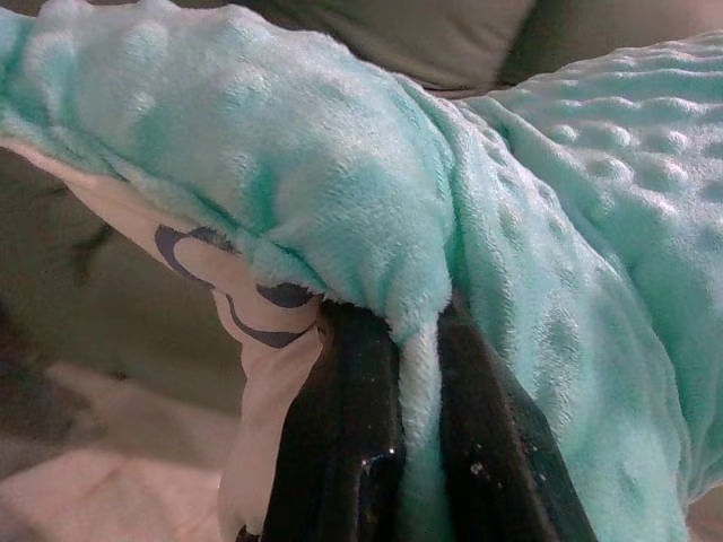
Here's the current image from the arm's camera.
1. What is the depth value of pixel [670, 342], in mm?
128mm.
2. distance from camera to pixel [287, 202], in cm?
8.1cm.
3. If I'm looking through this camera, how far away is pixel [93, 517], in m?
0.796m.
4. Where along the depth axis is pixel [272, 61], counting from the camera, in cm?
9.5cm.
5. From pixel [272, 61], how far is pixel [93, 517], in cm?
95.7cm.
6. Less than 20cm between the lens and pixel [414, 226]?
Yes.
